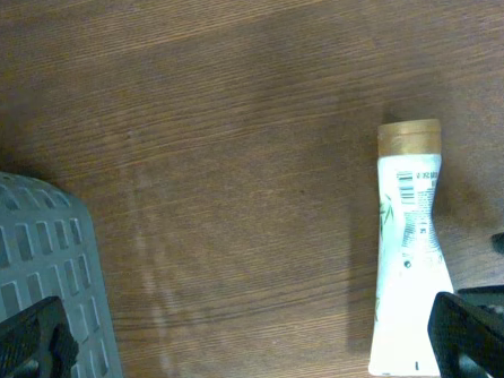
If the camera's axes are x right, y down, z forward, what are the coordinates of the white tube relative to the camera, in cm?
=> (13.2, 7.4, 29.7)
